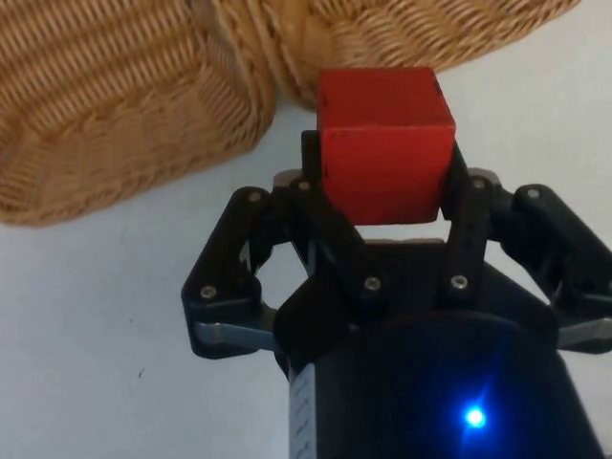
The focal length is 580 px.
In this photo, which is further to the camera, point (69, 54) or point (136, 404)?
point (136, 404)

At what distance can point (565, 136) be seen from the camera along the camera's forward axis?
0.45m

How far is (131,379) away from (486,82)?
1.371ft

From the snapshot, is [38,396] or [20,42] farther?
[38,396]

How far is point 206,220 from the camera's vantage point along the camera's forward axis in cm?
45.9

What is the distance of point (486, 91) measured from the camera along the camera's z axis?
0.41 metres

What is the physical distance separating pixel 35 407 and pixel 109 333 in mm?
134

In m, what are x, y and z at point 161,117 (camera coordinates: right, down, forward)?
(-0.095, -0.079, 0.377)

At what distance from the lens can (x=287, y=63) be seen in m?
0.32

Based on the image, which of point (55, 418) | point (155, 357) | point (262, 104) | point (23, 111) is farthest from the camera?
point (55, 418)

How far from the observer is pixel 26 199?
1.217 feet

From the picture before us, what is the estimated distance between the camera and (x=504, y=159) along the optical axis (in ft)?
1.49

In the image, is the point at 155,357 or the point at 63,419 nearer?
the point at 155,357

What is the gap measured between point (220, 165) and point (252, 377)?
0.841 feet

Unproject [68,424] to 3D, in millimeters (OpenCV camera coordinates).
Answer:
(-246, 190, 604)

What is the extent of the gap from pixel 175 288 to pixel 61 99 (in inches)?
7.32

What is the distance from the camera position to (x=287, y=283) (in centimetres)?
51.5

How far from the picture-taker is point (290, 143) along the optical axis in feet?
1.38

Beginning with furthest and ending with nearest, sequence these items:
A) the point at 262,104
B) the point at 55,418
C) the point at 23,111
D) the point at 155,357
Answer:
the point at 55,418
the point at 155,357
the point at 23,111
the point at 262,104

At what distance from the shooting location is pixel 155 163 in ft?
1.18

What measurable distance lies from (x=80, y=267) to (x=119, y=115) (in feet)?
0.49

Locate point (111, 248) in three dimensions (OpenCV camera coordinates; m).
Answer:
(-0.156, 0.007, 0.464)

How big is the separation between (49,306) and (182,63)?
25.1 centimetres
